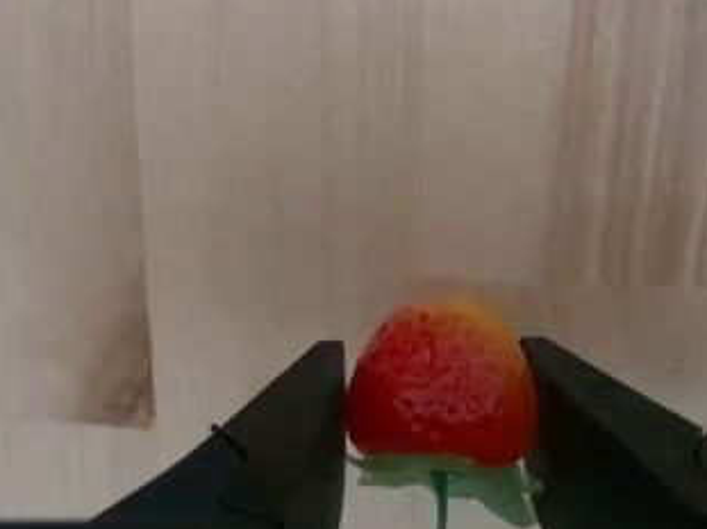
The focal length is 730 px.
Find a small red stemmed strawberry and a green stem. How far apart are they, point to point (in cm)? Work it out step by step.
Small red stemmed strawberry: at (439, 412), depth: about 9.2 cm
Green stem: at (439, 475), depth: about 9.4 cm
Offset across the image: about 0.9 cm
Depth offset = 9.4 - 9.2 = 0.2 cm
Straight-line distance = sqrt(offset across the image^2 + depth offset^2) = sqrt(0.9^2 + 0.2^2) = 0.9 cm
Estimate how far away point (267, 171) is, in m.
0.118
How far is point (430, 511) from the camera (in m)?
0.126
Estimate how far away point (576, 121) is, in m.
0.108
